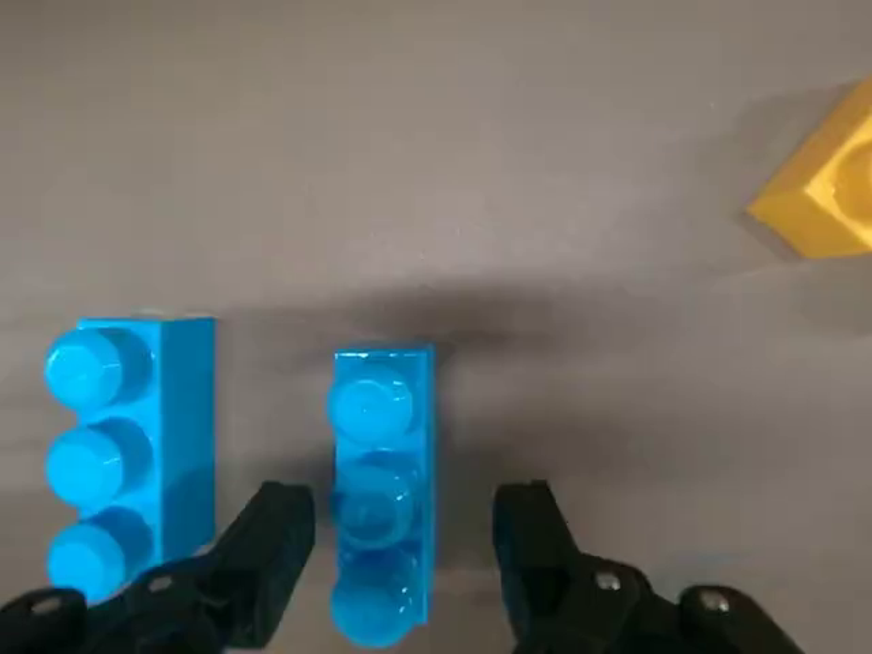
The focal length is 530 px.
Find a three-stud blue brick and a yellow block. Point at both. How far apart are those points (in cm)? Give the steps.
Three-stud blue brick: pixel (134, 466), depth ≈ 17.3 cm
Yellow block: pixel (815, 200), depth ≈ 16.3 cm
Gap in the image plane ≈ 23.5 cm
Depth gap = 17.3 − 16.3 = 1.0 cm
Total distance = √(gap in the image plane² + depth gap²) = √(23.5² + 1.0²) = 23.5 cm
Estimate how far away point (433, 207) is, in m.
0.207
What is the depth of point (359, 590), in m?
0.161
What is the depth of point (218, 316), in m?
0.216
